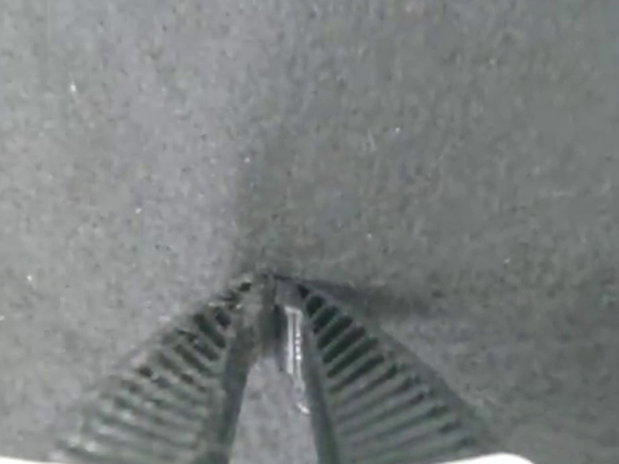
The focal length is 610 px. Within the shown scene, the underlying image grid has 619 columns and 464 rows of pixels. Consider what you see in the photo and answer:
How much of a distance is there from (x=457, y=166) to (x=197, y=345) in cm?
5.2

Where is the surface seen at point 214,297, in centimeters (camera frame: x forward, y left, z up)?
(11.2, 1.7, -1.2)

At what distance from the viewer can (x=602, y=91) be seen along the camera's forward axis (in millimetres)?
99

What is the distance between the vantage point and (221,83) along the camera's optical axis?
101 mm

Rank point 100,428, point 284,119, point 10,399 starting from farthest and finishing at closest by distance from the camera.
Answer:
point 10,399, point 284,119, point 100,428

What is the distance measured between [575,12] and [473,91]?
0.064ft

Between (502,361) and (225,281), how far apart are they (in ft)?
0.181

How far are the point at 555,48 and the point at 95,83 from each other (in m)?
0.076

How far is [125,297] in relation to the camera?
0.118 m

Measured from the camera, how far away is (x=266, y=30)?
97 millimetres

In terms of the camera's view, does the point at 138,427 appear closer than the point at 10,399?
Yes

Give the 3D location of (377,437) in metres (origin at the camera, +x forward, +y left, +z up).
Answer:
(0.082, -0.009, -0.027)

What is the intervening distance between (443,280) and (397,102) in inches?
1.33

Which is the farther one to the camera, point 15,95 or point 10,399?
point 10,399

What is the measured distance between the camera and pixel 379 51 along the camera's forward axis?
0.318 feet

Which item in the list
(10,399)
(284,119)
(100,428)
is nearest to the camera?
(100,428)

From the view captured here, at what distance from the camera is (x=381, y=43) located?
3.80 inches

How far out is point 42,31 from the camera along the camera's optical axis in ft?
0.328

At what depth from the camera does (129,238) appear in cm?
11.3

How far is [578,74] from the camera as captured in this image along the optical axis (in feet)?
0.322

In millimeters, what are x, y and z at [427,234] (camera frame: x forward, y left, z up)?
(108, -21, 0)

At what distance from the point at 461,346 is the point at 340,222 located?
3.4 cm

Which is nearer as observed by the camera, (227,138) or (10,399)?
(227,138)
